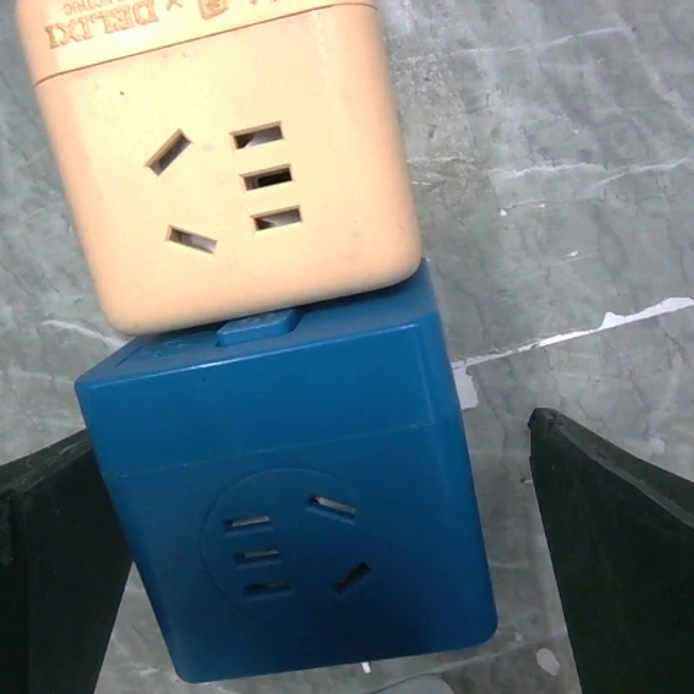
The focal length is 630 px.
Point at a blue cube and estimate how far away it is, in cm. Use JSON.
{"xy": [275, 420], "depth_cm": 9.5}
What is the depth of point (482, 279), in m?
0.154
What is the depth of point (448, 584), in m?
0.101
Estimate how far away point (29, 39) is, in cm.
9.5
